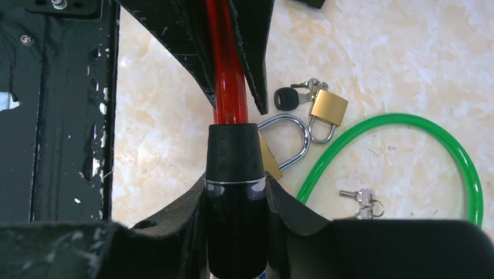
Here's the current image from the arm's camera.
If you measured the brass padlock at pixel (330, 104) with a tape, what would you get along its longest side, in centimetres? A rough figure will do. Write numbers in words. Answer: Six centimetres.
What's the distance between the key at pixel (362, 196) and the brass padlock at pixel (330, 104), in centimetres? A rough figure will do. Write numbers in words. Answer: Eleven centimetres.
